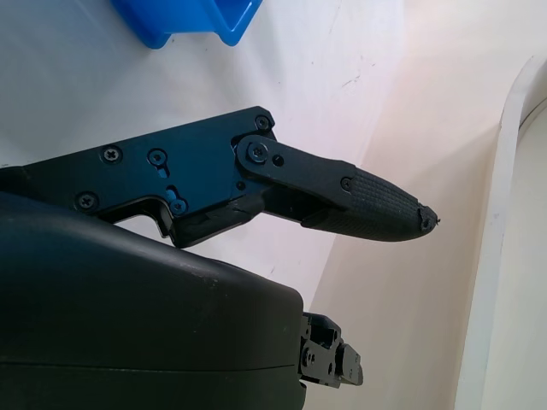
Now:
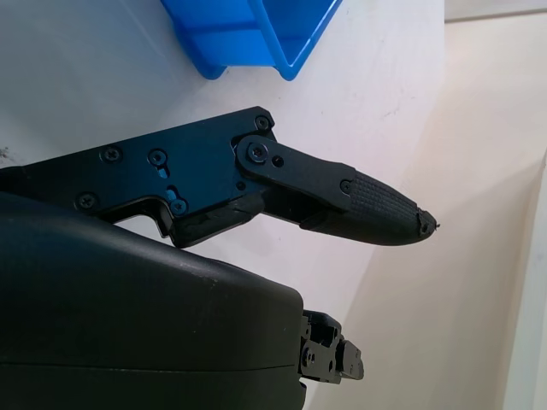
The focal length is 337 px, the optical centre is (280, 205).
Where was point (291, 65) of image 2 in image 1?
[232, 29]
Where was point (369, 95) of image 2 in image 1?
[329, 64]
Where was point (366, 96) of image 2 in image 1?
[325, 65]
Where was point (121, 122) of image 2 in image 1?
[61, 95]
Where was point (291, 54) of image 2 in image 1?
[232, 18]
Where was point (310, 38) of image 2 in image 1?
[252, 2]
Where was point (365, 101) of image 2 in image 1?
[325, 70]
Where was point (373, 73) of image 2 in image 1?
[332, 41]
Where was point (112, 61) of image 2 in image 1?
[42, 30]
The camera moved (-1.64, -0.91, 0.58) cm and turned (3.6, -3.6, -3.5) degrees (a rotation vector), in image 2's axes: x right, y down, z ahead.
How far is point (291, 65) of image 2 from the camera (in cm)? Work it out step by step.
Same point in image 1: (232, 29)
Lens distortion: small
With the camera's turn undone = (232, 29) rotated by (-3.6, 3.6, 3.5) degrees = (264, 54)
Shift in x = 264 - 291 = -27 px
Pixels from centre = 264 - 280 = -16 px
Depth = (focal length * move right - pixels from centre * move ahead) / shift = (337 * (-1.64) - (-16) * 0.58) / (-27) = (-552.68 - (-9.28)) / (-27) = -543.4 / (-27) = 20.1 cm
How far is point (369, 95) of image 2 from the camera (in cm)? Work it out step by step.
Same point in image 1: (329, 64)
Lens distortion: small
With the camera's turn undone = (329, 64) rotated by (-3.6, 3.6, 3.5) degrees = (357, 91)
Shift in x = 357 - 369 = -12 px
Pixels from centre = 357 - 280 = 77 px
Depth = (focal length * move right - pixels from centre * move ahead) / shift = (337 * (-1.64) - 77 * 0.58) / (-12) = (-552.68 - 44.66) / (-12) = -597.34 / (-12) = 49.8 cm
